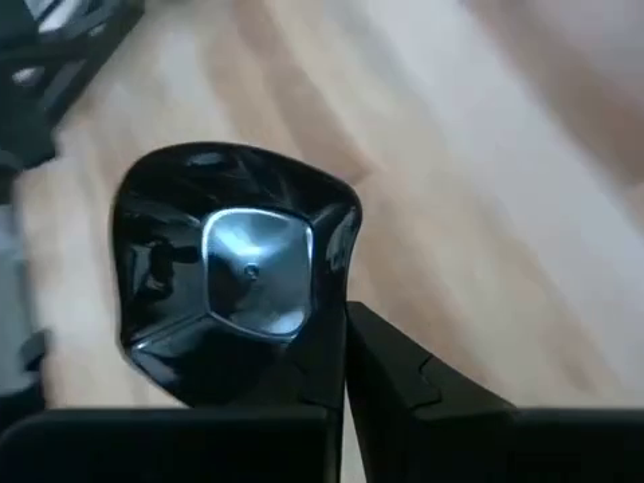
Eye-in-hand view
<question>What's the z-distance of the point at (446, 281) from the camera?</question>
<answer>It's about 24.1 centimetres away.</answer>
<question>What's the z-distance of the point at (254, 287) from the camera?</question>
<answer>It's about 13.3 centimetres away.</answer>
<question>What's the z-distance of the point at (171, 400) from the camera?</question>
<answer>It's about 34.4 centimetres away.</answer>
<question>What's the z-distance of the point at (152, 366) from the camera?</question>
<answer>It's about 14.5 centimetres away.</answer>
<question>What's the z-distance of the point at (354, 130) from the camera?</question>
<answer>It's about 28.2 centimetres away.</answer>
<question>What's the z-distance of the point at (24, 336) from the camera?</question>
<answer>It's about 48.7 centimetres away.</answer>
